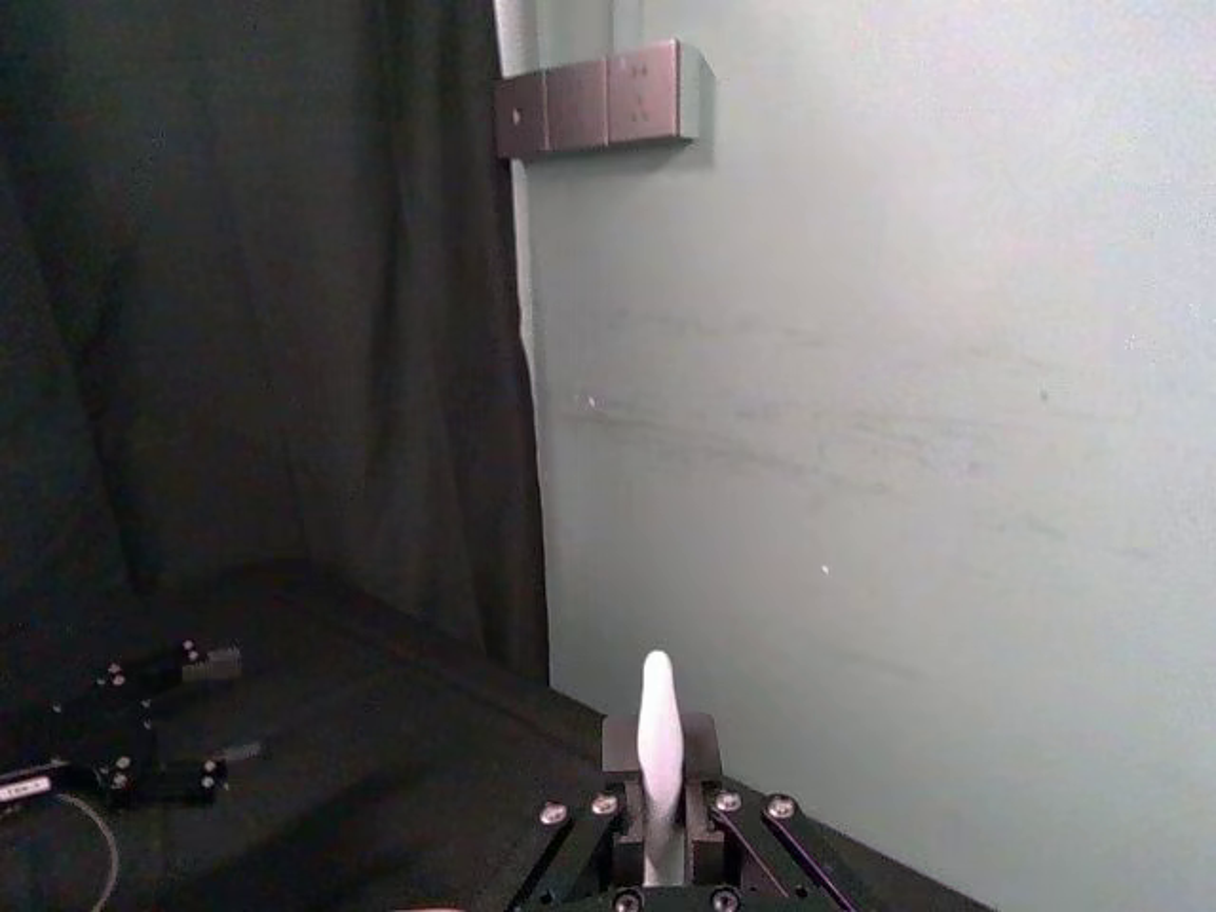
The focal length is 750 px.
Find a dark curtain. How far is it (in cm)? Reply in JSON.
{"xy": [249, 325], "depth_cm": 85.5}
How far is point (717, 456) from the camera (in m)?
0.856
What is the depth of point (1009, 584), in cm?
68.4
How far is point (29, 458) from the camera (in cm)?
75.0
